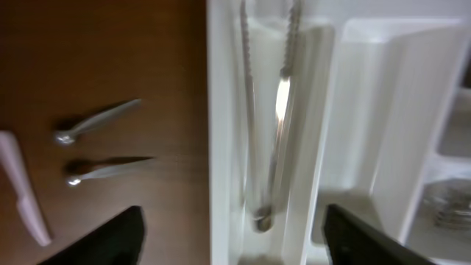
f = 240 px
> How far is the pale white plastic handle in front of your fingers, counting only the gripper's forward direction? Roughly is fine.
Approx. 18 centimetres.
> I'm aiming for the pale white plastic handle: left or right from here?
Left.
